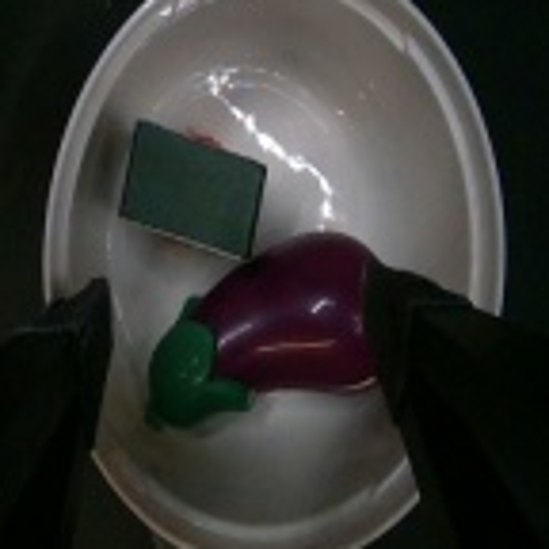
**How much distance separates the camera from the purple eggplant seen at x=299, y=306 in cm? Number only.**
15.7

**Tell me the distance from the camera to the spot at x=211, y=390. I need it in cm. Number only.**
15.2

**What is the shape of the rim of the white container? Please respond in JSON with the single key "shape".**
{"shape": "oval"}

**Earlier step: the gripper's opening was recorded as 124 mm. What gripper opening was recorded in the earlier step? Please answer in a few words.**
It was 124 mm.

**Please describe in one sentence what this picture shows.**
A shiny purple eggplant with a green cap and a dark green box-shaped object lie in a white oval container, with dark gripper fingers visible on either side.

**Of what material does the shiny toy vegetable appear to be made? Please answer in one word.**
Plastic

